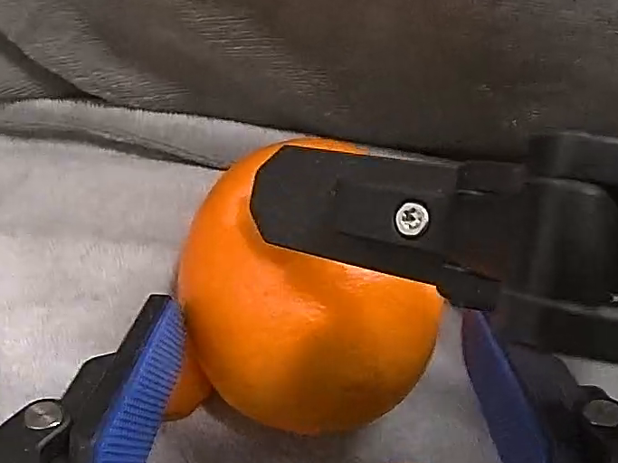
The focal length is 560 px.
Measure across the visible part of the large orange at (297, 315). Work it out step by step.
Real span ≈ 6.1 cm
Endpoints: (194, 218), (394, 405)
Span in pixels = √((394 − 194)² + (405 − 218)²) = 274 px
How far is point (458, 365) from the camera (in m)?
0.164
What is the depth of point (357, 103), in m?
0.182
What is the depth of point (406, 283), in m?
0.113
